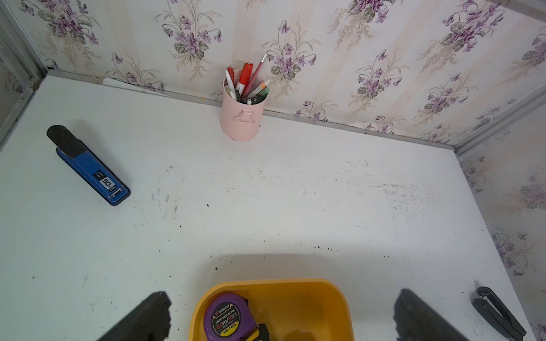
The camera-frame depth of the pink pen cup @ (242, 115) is 474 mm.
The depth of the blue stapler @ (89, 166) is 401 mm.
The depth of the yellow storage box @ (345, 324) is 371 mm.
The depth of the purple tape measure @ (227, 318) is 356 mm.
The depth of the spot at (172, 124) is 529 mm.
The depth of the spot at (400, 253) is 520 mm.
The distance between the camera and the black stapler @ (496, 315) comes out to 478 mm.
